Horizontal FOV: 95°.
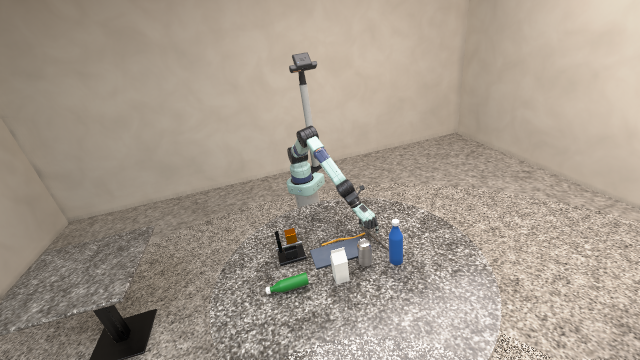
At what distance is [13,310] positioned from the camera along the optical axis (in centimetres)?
152.3

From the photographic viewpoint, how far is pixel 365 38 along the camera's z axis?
363.3 cm

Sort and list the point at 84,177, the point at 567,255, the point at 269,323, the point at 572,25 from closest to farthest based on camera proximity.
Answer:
the point at 269,323, the point at 567,255, the point at 572,25, the point at 84,177

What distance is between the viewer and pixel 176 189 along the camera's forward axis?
12.528 feet

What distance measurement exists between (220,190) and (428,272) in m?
3.177

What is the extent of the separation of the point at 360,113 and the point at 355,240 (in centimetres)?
287.4

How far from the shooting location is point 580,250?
2.183m

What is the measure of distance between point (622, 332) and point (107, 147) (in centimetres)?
468.2

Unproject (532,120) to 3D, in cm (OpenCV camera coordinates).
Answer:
(236.1, -66.1, 325.5)

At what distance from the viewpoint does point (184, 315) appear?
2.134 metres

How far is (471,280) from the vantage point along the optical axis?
1167 mm

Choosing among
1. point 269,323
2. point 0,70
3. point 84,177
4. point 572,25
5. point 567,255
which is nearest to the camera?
point 269,323

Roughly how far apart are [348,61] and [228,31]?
4.767 ft

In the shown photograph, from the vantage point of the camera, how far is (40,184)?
10.844 feet

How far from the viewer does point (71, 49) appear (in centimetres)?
295.0

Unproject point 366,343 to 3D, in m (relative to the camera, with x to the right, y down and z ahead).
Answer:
(0.158, 0.556, 0.995)

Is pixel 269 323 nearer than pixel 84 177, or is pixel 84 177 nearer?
pixel 269 323

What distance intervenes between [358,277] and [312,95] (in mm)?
2931

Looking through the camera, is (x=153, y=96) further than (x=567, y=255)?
Yes

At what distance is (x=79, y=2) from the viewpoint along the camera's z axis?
9.244 feet

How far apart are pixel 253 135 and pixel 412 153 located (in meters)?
2.183

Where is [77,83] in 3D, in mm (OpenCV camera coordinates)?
(-2549, -1014, 3079)
